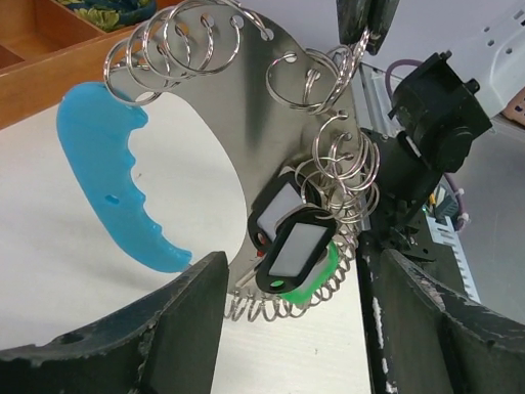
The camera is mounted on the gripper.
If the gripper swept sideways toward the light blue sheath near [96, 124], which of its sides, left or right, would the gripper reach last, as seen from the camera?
left
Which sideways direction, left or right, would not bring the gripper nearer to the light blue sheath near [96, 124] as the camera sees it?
right
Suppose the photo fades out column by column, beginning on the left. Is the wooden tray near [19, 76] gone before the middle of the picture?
yes
